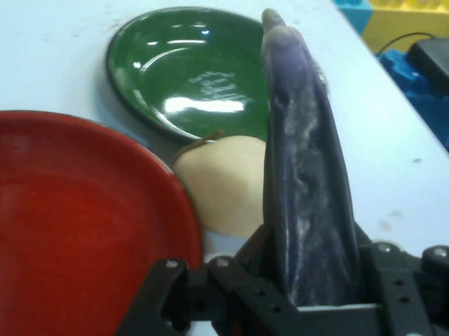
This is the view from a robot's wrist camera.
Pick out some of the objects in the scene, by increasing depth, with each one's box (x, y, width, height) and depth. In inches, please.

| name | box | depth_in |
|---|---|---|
| red plate | [0, 111, 201, 225] | 12.5 |
| green plate | [107, 8, 161, 133] | 17.8 |
| blue plastic block | [379, 50, 70, 99] | 38.6 |
| yellow plastic block | [362, 0, 87, 53] | 52.2 |

